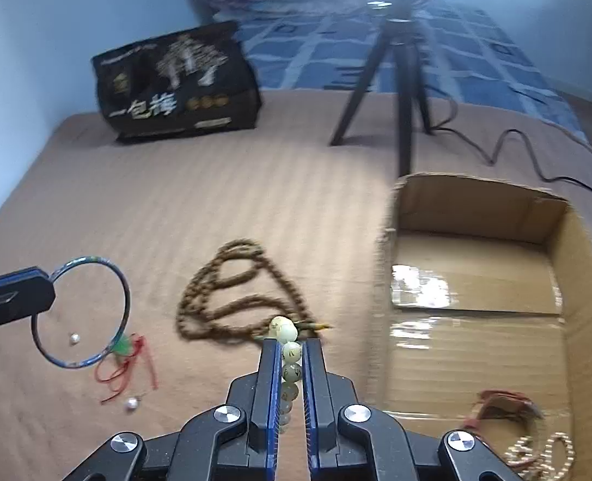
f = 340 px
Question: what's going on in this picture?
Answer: A black gripper is holding a pale beaded strand beside a brown bead loop and a cardboard box with jewellery in it, while another gripper at the left holds a blue ring-shaped band.

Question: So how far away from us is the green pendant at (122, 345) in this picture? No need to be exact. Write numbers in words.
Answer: twenty-five centimetres

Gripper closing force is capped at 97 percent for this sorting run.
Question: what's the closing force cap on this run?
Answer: 97 percent

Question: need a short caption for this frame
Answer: A robot gripper holds a strand of pale beads over a table with jewellery and an open box.

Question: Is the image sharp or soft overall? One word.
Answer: Soft

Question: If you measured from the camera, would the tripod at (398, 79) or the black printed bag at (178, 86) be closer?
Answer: the tripod

